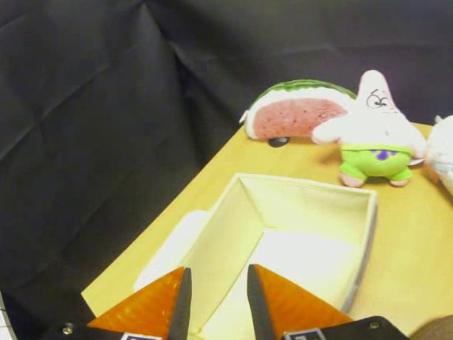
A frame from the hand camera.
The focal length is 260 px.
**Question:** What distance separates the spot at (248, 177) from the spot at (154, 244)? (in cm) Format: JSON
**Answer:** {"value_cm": 33}

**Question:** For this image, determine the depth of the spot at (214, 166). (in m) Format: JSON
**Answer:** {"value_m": 0.69}

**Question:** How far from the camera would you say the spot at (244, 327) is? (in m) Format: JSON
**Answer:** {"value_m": 0.33}

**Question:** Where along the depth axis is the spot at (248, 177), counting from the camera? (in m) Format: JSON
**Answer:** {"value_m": 0.36}

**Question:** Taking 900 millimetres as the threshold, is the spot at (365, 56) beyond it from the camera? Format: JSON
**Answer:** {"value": false}

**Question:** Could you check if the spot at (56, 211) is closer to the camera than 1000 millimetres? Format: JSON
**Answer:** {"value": true}

